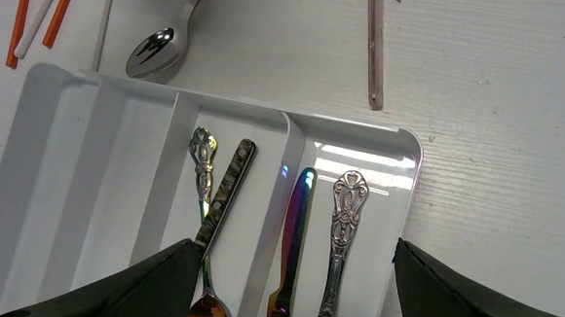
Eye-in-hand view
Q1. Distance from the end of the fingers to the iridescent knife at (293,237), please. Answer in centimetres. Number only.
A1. 14.4

